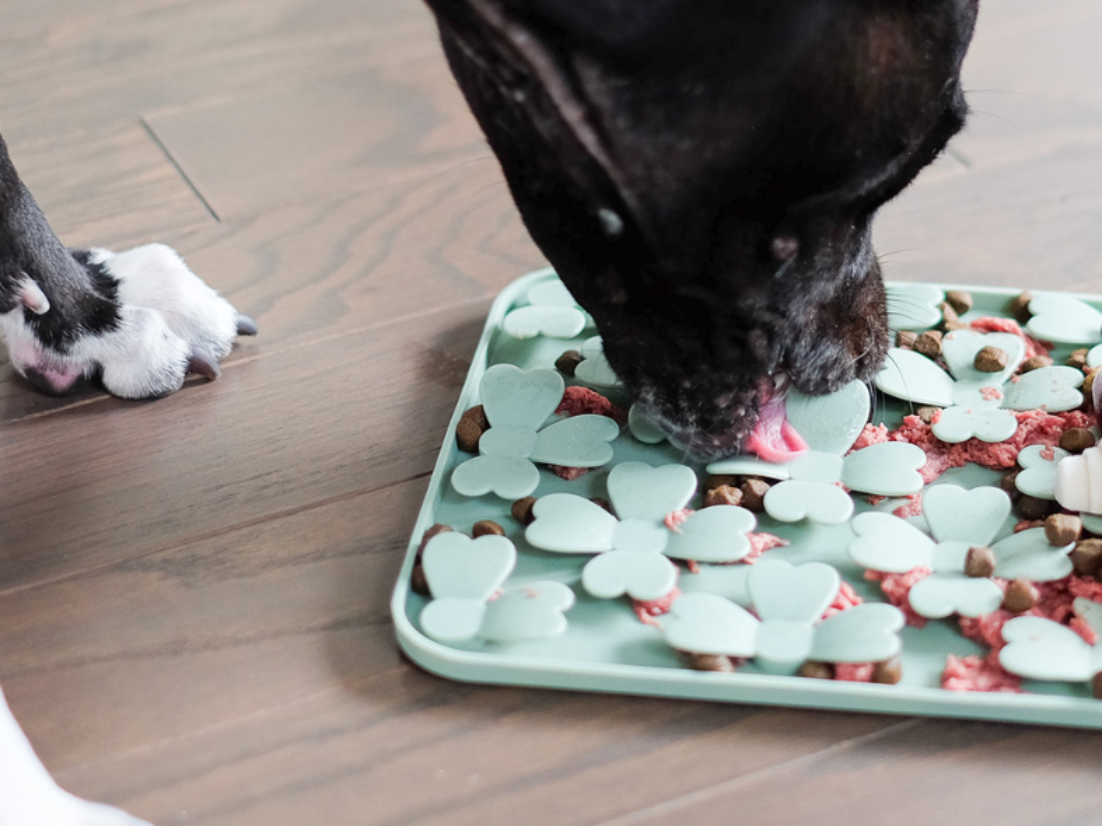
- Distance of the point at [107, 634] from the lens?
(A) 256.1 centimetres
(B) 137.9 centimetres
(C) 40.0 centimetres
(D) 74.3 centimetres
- (D) 74.3 centimetres
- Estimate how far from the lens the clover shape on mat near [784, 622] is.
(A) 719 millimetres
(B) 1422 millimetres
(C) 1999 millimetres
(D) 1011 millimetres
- (A) 719 millimetres
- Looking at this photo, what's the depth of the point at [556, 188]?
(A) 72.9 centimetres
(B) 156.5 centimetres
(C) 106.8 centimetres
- (A) 72.9 centimetres
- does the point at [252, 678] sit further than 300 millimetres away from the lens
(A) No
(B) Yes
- (B) Yes
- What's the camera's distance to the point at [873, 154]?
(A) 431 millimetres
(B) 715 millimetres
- (B) 715 millimetres
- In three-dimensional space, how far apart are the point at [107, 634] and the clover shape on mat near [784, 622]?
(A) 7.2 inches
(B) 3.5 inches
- (A) 7.2 inches
